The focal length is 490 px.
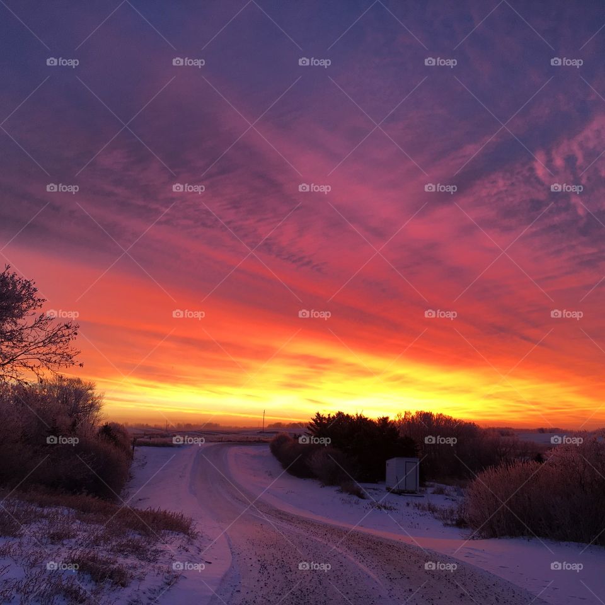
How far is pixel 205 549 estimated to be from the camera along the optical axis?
12031 millimetres

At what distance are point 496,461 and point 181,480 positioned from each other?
2579cm

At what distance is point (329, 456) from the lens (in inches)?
1367

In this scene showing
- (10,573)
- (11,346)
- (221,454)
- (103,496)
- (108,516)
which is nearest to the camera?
(10,573)

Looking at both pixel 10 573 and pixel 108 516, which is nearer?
pixel 10 573

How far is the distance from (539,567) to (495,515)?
5100mm

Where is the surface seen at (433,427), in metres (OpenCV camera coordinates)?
(12.81, 12.19, 48.09)

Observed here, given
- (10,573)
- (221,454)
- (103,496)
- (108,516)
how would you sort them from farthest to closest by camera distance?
(221,454) → (103,496) → (108,516) → (10,573)

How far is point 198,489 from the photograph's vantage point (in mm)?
29328

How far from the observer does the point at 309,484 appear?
115ft

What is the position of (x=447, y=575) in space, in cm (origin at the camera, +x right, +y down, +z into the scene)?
(302, 571, 1031)

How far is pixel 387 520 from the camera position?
21250 millimetres

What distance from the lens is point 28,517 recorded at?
32.7 feet

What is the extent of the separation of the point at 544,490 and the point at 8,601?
14708 mm

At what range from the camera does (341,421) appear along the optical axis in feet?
139

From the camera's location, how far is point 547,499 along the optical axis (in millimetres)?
14945

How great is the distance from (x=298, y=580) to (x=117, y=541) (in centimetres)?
364

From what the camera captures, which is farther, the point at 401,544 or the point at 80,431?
the point at 80,431

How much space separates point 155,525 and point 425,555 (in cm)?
693

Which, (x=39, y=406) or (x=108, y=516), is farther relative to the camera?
(x=39, y=406)

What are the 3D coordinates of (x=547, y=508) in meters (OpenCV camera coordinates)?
(7.36, 6.18, 14.83)

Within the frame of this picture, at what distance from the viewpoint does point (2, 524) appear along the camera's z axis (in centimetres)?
880

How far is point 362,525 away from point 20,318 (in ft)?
48.4
